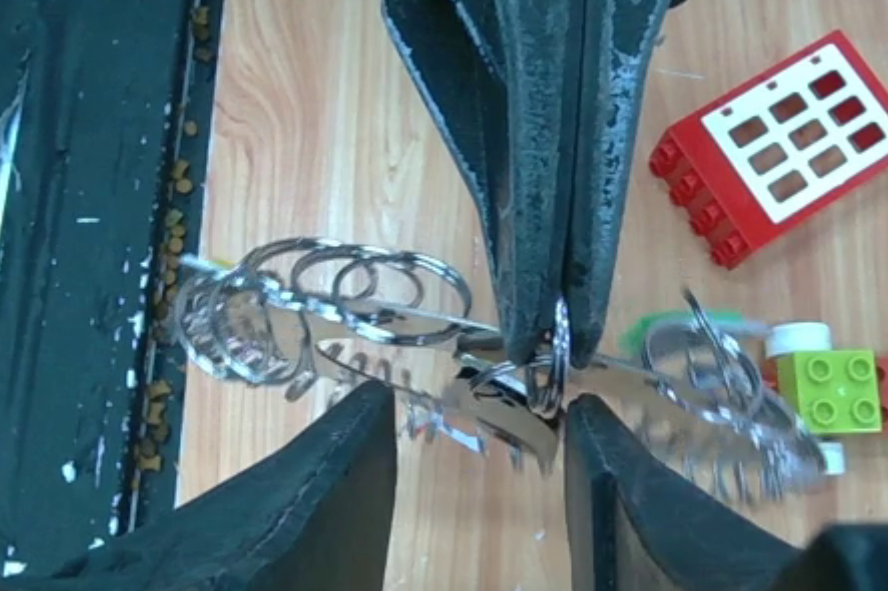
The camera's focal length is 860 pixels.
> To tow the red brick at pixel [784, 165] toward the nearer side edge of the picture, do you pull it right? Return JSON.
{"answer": "yes"}
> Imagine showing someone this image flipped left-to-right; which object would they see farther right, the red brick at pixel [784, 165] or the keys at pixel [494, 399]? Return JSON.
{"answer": "the keys"}
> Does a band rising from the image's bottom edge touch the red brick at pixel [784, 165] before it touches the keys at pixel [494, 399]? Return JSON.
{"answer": "no"}
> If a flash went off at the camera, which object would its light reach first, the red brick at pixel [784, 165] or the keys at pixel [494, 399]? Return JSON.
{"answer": "the keys"}
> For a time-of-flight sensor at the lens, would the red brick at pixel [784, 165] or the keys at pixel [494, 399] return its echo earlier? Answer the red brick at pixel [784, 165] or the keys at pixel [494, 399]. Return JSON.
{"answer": "the keys"}
